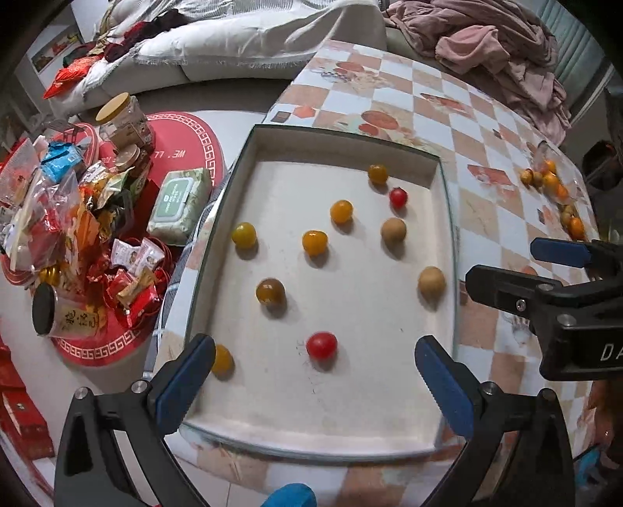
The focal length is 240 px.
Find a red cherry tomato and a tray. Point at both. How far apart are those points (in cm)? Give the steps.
Red cherry tomato: at (321, 345), depth ≈ 17.0 cm
Tray: at (370, 407), depth ≈ 17.4 cm
Offset in the image plane ≈ 7.4 cm
Depth offset = 17.4 - 17.0 = 0.4 cm
Straight-line distance = √(offset in the image plane² + depth offset²) = √(7.4² + 0.4²) = 7.4 cm
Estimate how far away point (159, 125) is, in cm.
53.1
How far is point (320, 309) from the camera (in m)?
0.198
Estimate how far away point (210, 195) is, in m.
0.439
